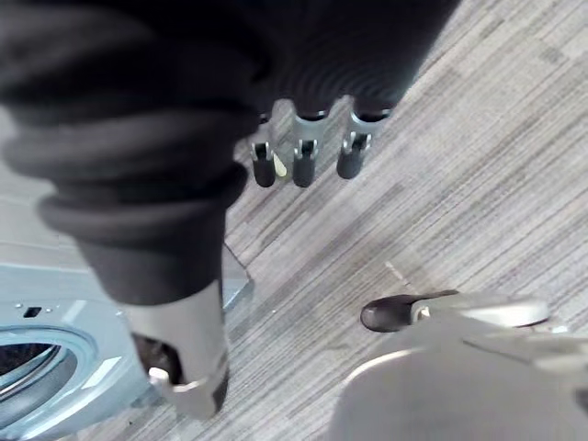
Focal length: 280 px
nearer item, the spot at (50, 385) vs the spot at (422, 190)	the spot at (50, 385)
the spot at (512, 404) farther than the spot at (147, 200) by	40 millimeters
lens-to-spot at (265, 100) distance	58 millimeters
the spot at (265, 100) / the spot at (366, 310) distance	573 millimeters
